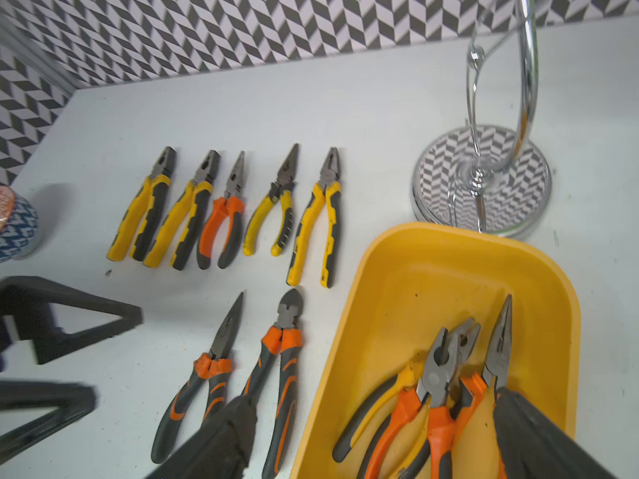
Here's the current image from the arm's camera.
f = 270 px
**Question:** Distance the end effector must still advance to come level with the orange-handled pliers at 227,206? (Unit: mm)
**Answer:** Approximately 278 millimeters.

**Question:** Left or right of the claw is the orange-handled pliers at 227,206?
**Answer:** Left.

